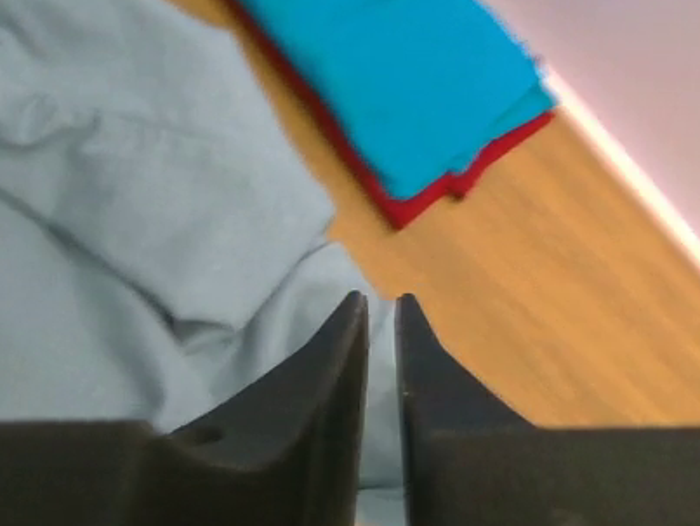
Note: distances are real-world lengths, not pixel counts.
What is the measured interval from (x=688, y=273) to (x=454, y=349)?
321 millimetres

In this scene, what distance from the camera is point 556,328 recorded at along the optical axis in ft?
1.60

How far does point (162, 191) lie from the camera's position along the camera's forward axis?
0.826ft

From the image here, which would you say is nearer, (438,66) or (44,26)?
(44,26)

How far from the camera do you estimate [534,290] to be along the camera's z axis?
1.615 feet

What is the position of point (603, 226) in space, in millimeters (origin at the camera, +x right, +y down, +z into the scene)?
(220, -32, 572)

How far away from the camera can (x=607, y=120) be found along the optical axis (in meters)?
0.63

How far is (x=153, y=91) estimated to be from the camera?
0.26 meters

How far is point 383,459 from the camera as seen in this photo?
0.993ft

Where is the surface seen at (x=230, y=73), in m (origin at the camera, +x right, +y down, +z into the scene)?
(-0.047, -0.075, 0.269)

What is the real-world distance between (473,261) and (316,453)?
0.39 metres

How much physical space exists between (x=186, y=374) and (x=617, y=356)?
1.216ft

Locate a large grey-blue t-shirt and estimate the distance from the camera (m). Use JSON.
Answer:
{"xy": [39, 183], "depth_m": 0.252}

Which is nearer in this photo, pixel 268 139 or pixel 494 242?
pixel 268 139

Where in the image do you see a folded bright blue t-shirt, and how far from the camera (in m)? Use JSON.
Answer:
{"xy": [369, 26], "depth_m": 0.458}

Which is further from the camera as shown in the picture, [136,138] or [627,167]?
[627,167]

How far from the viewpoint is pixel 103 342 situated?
25.1 cm

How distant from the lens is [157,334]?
0.836 ft

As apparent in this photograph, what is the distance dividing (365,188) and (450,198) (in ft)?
0.25
